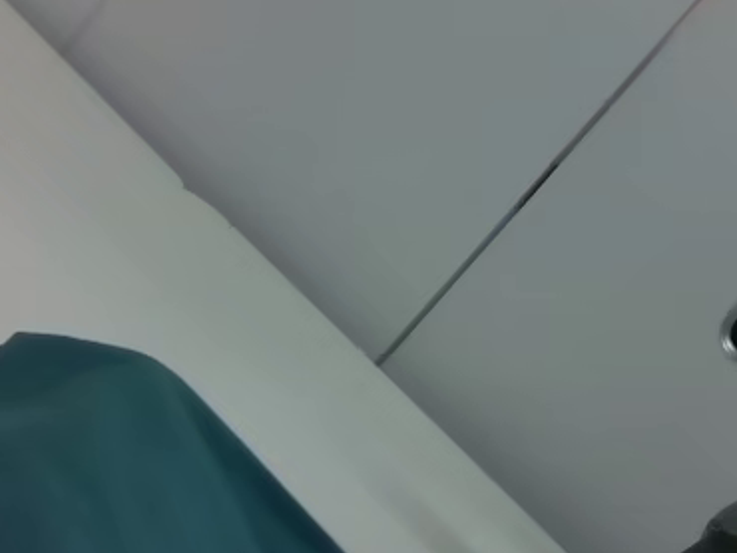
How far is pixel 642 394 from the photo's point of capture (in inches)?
34.60

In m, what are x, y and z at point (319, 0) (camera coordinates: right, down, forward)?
(-0.038, -0.216, 0.963)

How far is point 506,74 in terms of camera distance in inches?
36.05

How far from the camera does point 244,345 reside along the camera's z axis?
71.6 centimetres

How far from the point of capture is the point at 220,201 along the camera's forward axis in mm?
974

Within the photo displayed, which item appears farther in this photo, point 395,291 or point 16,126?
point 395,291

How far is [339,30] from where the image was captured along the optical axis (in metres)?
0.96

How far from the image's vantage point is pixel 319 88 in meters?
0.96

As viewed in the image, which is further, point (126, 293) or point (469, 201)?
point (469, 201)

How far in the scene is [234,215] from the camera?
3.179 feet

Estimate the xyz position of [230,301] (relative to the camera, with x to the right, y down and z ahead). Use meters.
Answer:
(-0.088, 0.016, 0.771)

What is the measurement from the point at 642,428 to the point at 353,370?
0.21 meters

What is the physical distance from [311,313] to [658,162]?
10.73 inches

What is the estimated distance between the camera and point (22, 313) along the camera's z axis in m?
0.53

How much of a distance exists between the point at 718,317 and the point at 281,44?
0.40 meters

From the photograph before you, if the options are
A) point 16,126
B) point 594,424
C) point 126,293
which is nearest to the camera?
point 126,293

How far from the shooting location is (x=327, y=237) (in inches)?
37.44

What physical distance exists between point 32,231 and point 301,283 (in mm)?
352

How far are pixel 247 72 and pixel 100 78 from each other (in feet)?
0.43

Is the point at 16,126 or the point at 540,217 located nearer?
the point at 16,126

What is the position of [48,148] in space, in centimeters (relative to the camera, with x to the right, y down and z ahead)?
(-20.1, -8.1, 76.5)

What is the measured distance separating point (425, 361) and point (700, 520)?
0.23 metres

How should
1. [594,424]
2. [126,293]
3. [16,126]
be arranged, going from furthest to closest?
1. [594,424]
2. [16,126]
3. [126,293]
